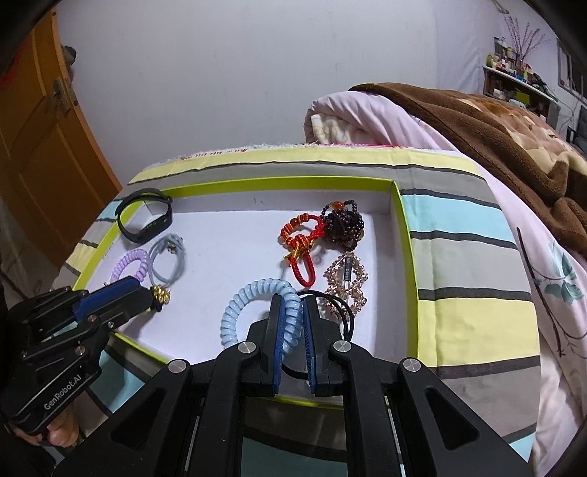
Point column 339, row 374 — depth, in metres?
0.068
Report the depth value at point column 298, row 408. Use metres.
0.098
How far is point column 339, row 374 away from point column 440, row 188, in metres?
0.201
In terms of distance to the camera, which is greater: point column 214, row 266 or point column 259, row 171?
point column 259, row 171
Depth estimate for point column 126, row 368, please. Use metres.
0.121
What's the z-distance of point column 274, row 190 from the camera, in metres?
0.190
Length of the straight line joining point column 214, row 266 and point column 298, row 408, in metres?
0.122
distance camera point column 440, row 188
Use metres.
0.182
